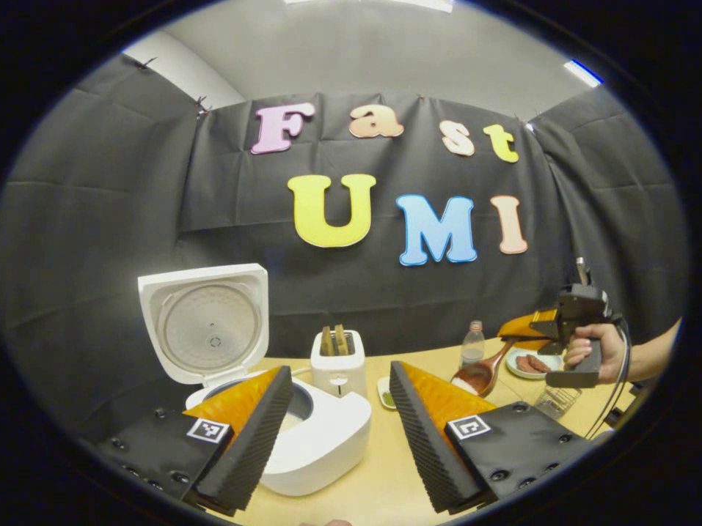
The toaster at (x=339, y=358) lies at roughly 53.5 centimeters from the camera.
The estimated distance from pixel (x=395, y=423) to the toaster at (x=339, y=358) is 24.9 centimeters.
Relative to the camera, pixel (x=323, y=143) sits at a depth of 90.2 centimeters.
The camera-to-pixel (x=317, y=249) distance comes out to 90.5 centimeters.
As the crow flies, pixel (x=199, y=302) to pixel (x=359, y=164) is 85.5 centimeters.
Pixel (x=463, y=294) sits 93.5 centimeters from the camera.
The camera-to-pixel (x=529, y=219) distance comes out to 92.1 centimeters.
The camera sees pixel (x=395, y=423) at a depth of 43.9 centimeters.
